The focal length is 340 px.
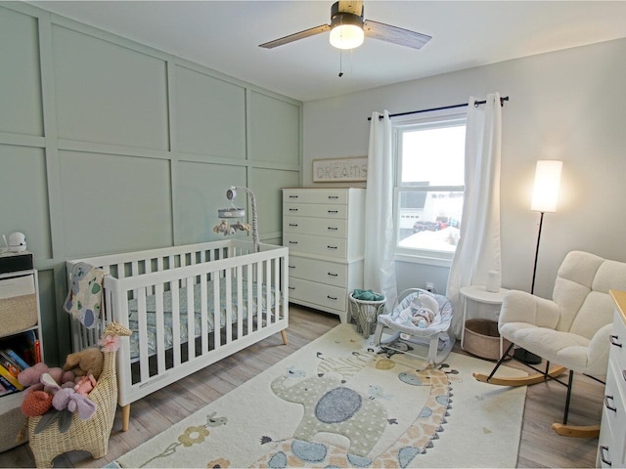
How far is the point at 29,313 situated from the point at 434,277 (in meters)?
3.12

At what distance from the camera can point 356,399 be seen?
83.8 inches

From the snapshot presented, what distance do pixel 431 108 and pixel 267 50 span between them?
1588 millimetres

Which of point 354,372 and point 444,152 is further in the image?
point 444,152

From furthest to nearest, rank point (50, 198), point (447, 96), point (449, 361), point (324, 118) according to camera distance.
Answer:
1. point (324, 118)
2. point (447, 96)
3. point (449, 361)
4. point (50, 198)

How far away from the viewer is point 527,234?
285 centimetres

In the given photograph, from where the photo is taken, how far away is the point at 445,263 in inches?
129

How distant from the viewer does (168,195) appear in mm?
2840

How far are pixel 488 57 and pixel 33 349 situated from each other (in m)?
3.72

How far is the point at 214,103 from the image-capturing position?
3.13 metres

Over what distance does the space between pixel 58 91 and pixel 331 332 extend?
275cm

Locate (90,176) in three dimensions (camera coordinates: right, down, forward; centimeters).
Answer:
(-155, -41, 238)

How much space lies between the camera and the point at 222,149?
3.25 meters

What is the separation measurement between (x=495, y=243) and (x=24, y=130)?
3493mm

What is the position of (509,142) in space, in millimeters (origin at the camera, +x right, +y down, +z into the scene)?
(1650, -777, 2867)

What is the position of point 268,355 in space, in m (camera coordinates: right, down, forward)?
(-0.35, 0.96, 2.72)

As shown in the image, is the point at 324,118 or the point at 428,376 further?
the point at 324,118

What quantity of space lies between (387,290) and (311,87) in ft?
7.44

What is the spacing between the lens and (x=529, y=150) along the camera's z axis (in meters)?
2.79

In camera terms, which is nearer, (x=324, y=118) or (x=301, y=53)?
(x=301, y=53)

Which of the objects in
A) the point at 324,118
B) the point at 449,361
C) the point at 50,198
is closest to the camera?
the point at 50,198

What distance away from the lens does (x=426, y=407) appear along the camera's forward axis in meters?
2.06

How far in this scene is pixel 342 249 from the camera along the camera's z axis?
338 cm
